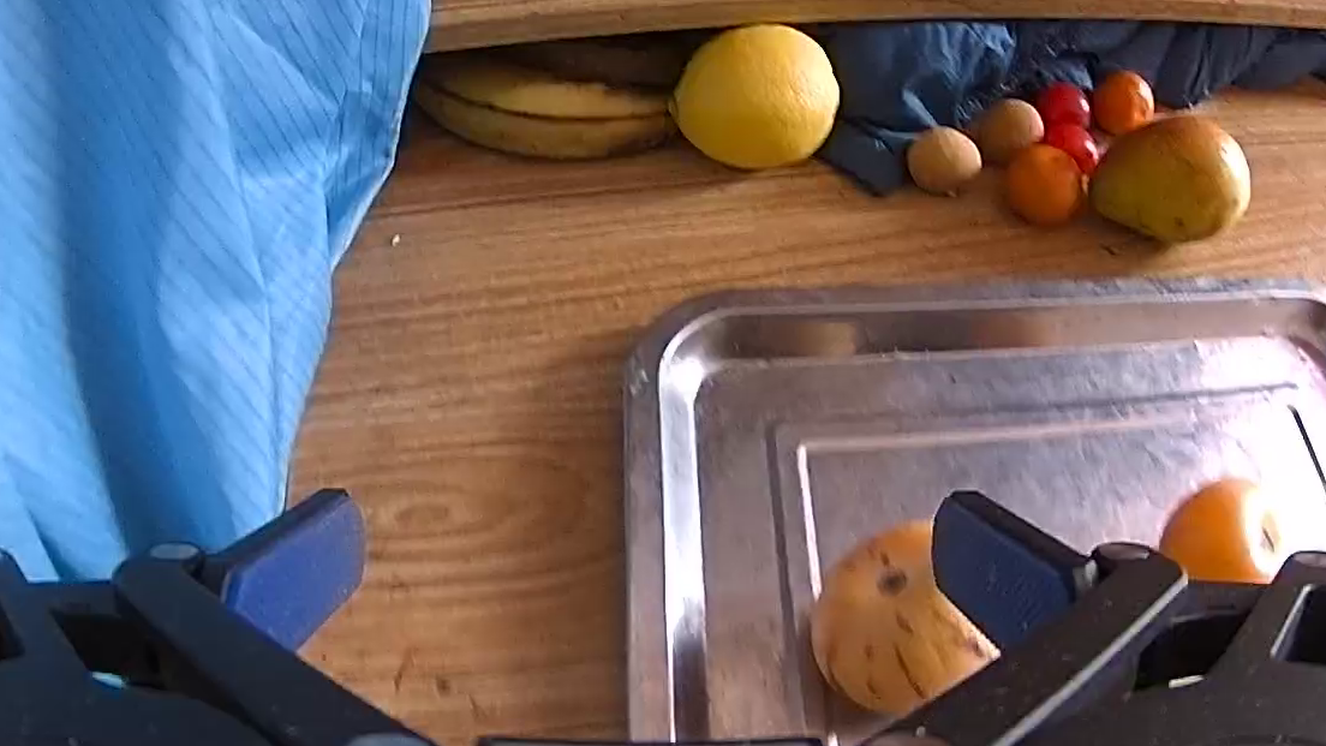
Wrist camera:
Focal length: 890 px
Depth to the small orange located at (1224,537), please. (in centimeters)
20.7 cm.
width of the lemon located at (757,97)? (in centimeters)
6.4 cm.
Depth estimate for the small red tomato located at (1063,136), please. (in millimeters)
347 mm.
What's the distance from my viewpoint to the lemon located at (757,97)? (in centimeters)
32.4 cm.
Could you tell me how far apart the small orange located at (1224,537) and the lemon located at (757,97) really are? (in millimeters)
221 mm.
